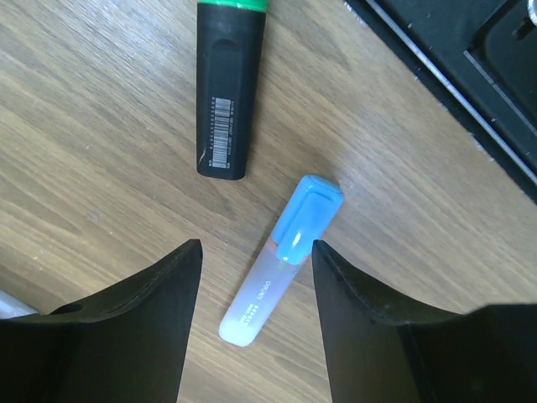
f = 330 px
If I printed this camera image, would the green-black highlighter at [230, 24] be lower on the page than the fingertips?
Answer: no
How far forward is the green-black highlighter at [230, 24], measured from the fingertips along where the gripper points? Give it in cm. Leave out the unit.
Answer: 5.4
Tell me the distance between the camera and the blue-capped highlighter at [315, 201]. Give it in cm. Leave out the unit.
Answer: 15.8
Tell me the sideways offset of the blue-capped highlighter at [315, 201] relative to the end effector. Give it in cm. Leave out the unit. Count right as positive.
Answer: 2.8
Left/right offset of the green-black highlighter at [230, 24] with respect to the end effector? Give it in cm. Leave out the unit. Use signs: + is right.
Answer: -0.9
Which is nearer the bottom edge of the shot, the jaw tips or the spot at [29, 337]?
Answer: the spot at [29, 337]
